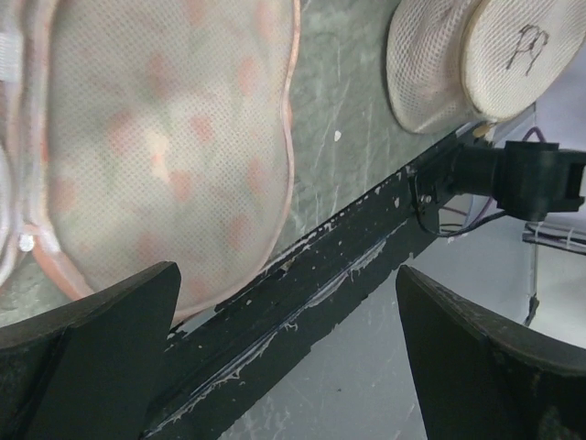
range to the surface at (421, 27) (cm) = 35.4
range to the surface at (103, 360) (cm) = 9.4
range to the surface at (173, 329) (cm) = 30.3
